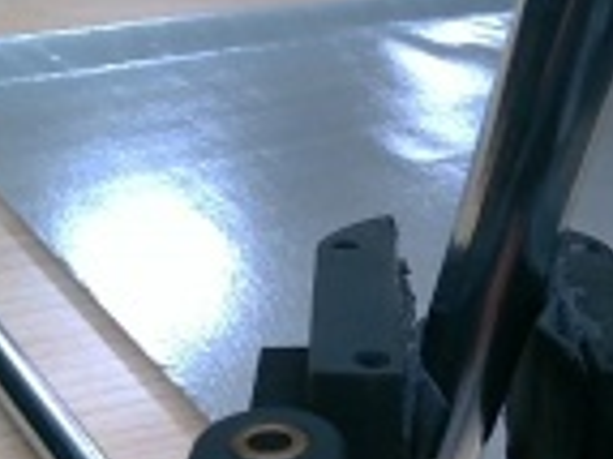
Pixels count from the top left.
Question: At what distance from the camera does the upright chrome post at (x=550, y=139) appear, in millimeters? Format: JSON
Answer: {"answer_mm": 80}

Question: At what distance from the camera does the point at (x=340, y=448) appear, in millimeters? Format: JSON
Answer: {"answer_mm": 72}

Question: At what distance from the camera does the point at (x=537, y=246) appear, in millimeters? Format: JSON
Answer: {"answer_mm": 85}

